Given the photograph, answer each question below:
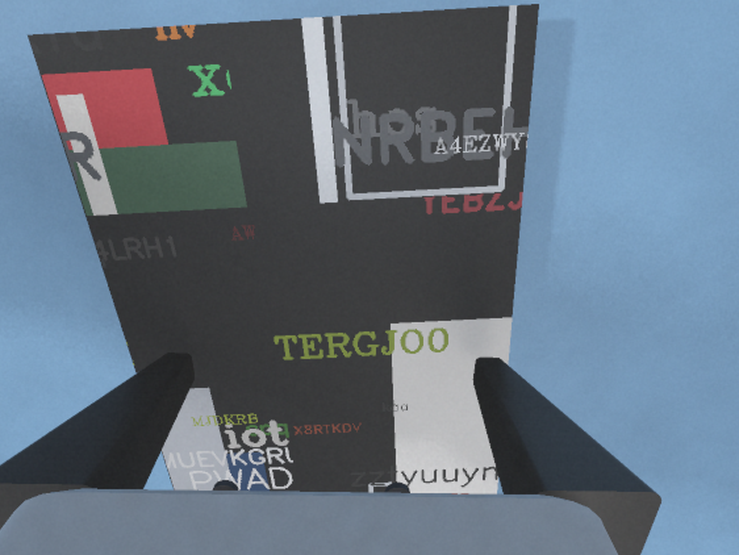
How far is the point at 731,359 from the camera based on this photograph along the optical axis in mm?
180

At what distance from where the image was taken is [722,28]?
13.0cm

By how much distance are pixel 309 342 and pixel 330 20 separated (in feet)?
0.323

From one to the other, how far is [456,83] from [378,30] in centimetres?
2.5

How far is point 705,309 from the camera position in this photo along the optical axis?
17.0cm

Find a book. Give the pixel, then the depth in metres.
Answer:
(309,232), 0.144 metres

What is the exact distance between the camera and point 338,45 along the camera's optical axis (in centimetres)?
12.1

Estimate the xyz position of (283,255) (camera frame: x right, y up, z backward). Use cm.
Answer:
(-2.7, 0.7, -14.8)

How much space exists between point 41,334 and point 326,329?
10.5cm

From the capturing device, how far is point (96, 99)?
0.415 feet

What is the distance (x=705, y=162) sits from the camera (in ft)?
0.480

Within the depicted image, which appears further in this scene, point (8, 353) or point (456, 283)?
point (8, 353)

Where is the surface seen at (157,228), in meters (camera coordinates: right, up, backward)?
(-0.065, 0.015, -0.143)

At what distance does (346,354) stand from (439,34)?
0.103 meters

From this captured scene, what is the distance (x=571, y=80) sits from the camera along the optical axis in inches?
5.33

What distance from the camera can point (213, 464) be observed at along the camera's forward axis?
18.7cm
